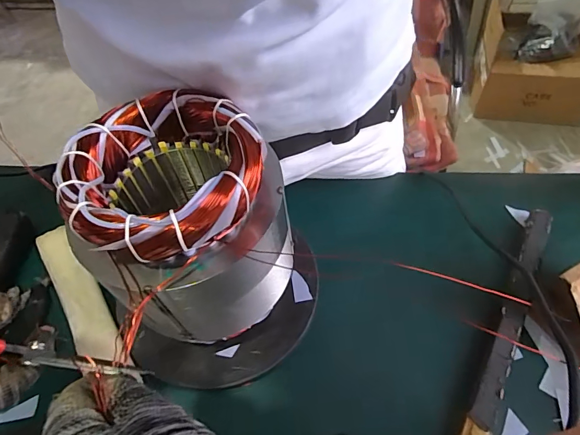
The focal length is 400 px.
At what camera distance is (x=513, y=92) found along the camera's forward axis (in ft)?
4.587

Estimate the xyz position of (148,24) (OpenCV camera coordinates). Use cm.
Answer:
(-8.0, -11.0, 22.6)

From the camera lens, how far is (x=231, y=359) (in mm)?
352

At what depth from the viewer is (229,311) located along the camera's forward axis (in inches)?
12.63

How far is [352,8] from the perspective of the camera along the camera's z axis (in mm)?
261

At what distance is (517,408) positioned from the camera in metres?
0.326

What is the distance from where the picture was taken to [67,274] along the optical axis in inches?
15.50

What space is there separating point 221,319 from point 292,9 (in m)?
0.227

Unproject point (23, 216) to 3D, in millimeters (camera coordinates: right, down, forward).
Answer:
(-296, -1, 443)

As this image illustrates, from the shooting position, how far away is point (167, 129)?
0.311 meters

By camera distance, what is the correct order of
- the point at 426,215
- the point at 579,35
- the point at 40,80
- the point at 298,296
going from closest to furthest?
the point at 298,296 < the point at 426,215 < the point at 579,35 < the point at 40,80

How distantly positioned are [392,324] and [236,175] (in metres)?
0.236

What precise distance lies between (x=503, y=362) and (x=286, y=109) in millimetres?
274

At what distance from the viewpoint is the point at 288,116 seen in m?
0.317

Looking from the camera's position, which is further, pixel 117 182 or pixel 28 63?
pixel 28 63

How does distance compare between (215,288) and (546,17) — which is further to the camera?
(546,17)

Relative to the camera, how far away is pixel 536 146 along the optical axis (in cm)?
141.0

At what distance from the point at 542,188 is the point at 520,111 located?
1.206 meters

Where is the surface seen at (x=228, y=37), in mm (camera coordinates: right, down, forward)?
(-37, -108, 238)

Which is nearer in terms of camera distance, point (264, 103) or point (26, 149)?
point (264, 103)

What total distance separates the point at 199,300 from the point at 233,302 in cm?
3.3

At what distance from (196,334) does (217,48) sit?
21.0 cm

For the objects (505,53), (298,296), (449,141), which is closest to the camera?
(298,296)
